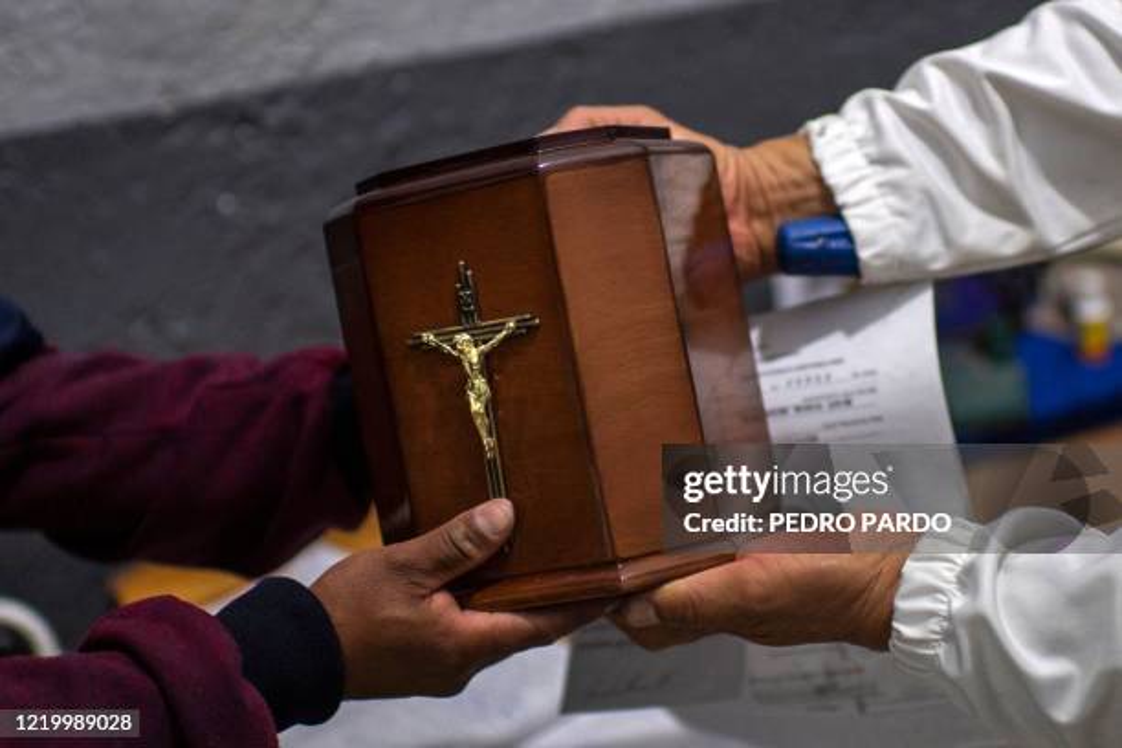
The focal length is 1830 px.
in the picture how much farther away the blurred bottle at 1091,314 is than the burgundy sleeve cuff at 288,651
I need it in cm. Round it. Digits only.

55

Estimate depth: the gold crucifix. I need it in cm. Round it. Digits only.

89

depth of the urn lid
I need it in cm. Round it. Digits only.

91

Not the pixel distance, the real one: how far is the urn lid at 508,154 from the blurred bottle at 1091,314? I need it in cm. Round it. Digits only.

74

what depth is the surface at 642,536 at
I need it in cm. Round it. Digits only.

91

